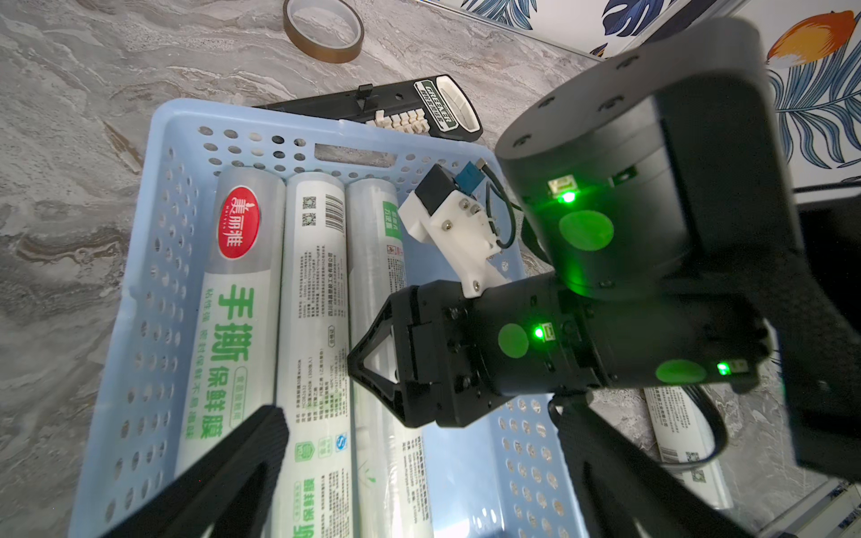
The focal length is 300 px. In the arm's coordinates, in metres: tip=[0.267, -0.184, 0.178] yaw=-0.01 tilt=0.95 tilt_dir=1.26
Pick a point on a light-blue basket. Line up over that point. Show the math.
Light-blue basket: at (497, 473)
Where the gripper would land: (351, 412)
Error right in the image: about 0.136 m
Error up in the image: about -0.049 m
Image right, in the arm's axes = (cos(yaw), sin(yaw)) = (cos(-0.01), sin(-0.01)) = (1.000, -0.010)
Image up, in the arm's axes = (-sin(yaw), cos(yaw)) = (0.010, 1.000)
Move = error right * image right + error up * image up = 0.136 * (1.000, -0.010) + (-0.049) * (0.010, 1.000) = (0.136, -0.050) m
Goal = tip + move = (0.267, -0.184) + (0.136, -0.050) = (0.403, -0.234) m
Distance to move = sqrt(0.136^2 + (-0.050)^2) = 0.145 m
Lined up already (within 0.02 m)? 0.145 >= 0.02, so no
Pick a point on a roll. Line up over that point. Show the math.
Roll: at (231, 374)
Where the gripper would land: (351, 412)
Error right in the image: about -0.077 m
Error up in the image: about 0.021 m
Image right, in the arm's axes = (cos(yaw), sin(yaw)) = (cos(-0.01), sin(-0.01)) = (1.000, -0.010)
Image up, in the arm's axes = (-sin(yaw), cos(yaw)) = (0.010, 1.000)
Move = error right * image right + error up * image up = -0.077 * (1.000, -0.010) + 0.021 * (0.010, 1.000) = (-0.077, 0.022) m
Goal = tip + move = (0.267, -0.184) + (-0.077, 0.022) = (0.190, -0.162) m
Distance to move = sqrt((-0.077)^2 + 0.022^2) = 0.080 m
Lined up already (within 0.02 m)? 0.080 >= 0.02, so no
